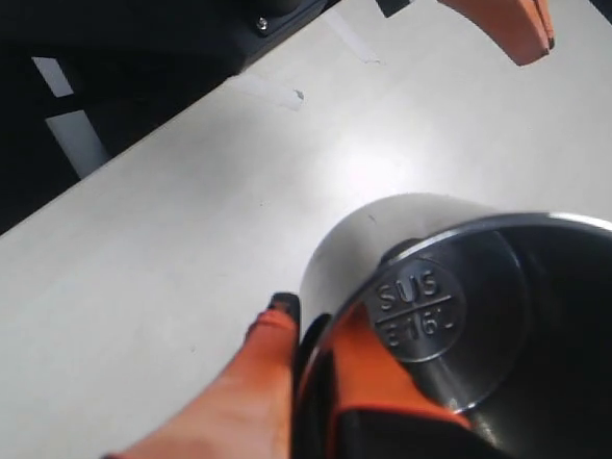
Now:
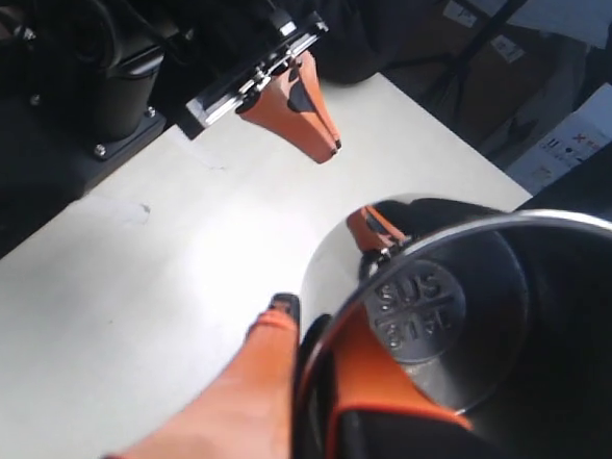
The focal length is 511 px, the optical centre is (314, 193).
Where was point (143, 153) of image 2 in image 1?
[300, 34]
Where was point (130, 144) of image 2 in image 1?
[291, 21]
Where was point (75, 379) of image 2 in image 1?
[224, 255]
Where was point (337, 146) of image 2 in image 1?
[550, 45]
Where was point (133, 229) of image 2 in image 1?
[286, 115]
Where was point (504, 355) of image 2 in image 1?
moved
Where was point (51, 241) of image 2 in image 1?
[208, 115]
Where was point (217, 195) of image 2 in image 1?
[370, 91]
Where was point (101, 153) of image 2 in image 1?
[263, 28]
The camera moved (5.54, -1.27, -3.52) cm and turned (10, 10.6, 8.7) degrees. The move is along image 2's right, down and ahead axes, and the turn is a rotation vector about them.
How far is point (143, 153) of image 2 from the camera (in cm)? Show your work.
Match in image 1: (300, 34)
Lens distortion: small
Without the rotation = (300, 34) rotated by (-10, -10.6, -8.7) degrees = (189, 136)
Disparity in x = 189 − 143 = 46 px
Pixels from centre = 189 − 314 = -125 px
Depth = (focal length × move right − pixels from centre × move ahead) / disparity = (511 × 5.54 − (-125) × (-3.52)) / 46 = (2830.94 − 440) / 46 = 2390.94 / 46 = 52.0 cm
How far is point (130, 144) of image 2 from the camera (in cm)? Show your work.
Match in image 1: (291, 21)
Lens distortion: small
Without the rotation = (291, 21) rotated by (-10, -10.6, -8.7) degrees = (178, 124)
Disparity in x = 178 − 130 = 48 px
Pixels from centre = 178 − 314 = -136 px
Depth = (focal length × move right − pixels from centre × move ahead) / disparity = (511 × 5.54 − (-136) × (-3.52)) / 48 = (2830.94 − 478.72) / 48 = 2352.22 / 48 = 49.0 cm
